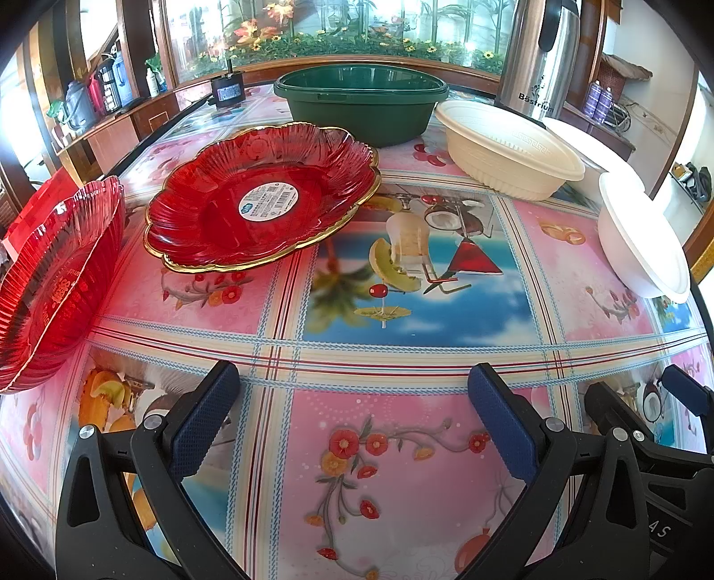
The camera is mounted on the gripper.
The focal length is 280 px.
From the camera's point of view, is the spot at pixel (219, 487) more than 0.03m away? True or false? true
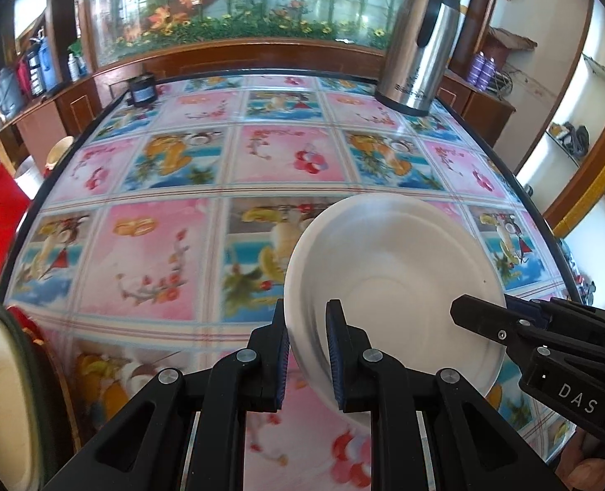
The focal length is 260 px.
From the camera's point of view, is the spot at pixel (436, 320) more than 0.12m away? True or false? true
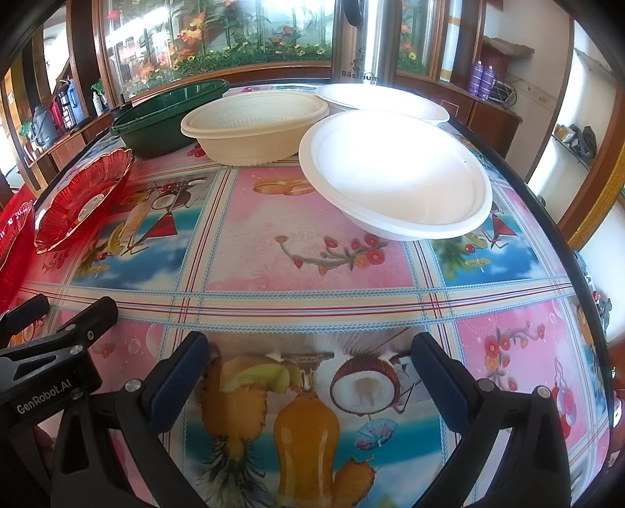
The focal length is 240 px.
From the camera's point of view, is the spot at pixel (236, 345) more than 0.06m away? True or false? true
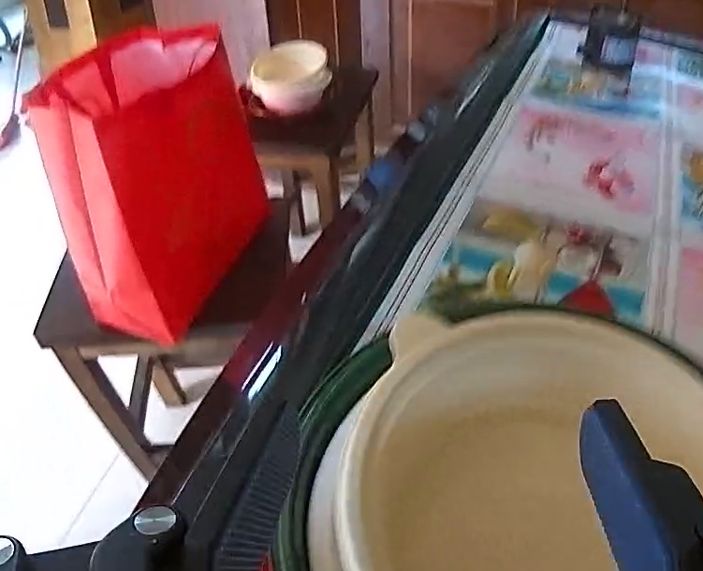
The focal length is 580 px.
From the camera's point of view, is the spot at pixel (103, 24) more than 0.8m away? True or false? true
